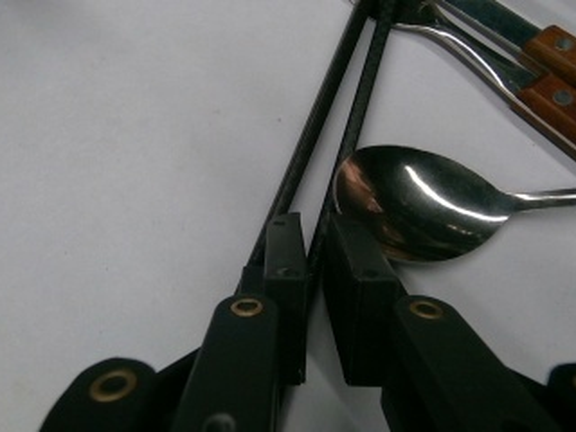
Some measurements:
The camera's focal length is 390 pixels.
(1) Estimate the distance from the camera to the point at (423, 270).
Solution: 99 mm
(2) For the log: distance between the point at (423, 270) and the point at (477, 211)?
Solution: 19 mm
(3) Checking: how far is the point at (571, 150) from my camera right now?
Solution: 123 mm
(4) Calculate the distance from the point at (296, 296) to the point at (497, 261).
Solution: 70 mm
